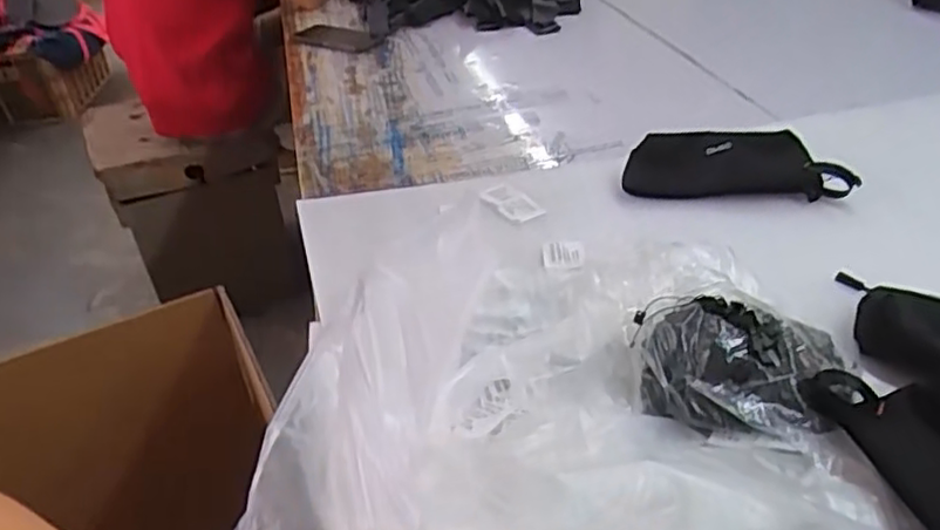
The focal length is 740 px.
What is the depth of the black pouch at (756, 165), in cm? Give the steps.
Endpoints: (622, 174), (861, 179)
True size: about 25.1 cm
Apparent size = sqrt((861 - 622)^2 + (179 - 174)^2) = 239 px
Distance = focal length * true size / apparent size = 740 * 25.1 / 239 = 77.7 cm
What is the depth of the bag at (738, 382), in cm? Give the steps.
Endpoints: (638, 366), (846, 367)
True size: about 14.8 cm
Apparent size = sqrt((846 - 638)^2 + (367 - 366)^2) = 208 px
Distance = focal length * true size / apparent size = 740 * 14.8 / 208 = 52.7 cm
